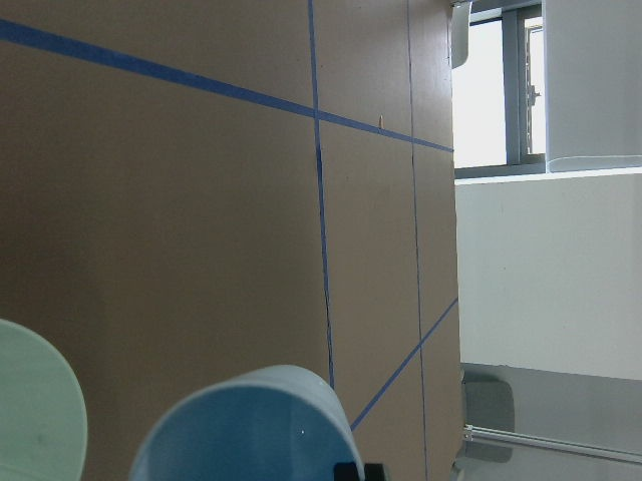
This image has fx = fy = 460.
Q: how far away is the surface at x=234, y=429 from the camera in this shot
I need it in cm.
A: Depth: 21.7 cm.
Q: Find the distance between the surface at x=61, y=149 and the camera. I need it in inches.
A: I'd say 9.8 in.
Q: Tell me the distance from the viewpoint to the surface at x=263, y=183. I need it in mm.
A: Depth: 426 mm.
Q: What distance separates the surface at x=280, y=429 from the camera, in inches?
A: About 8.8 in from the camera.
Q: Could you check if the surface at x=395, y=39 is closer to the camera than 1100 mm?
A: yes
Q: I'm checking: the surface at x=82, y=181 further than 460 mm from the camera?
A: no
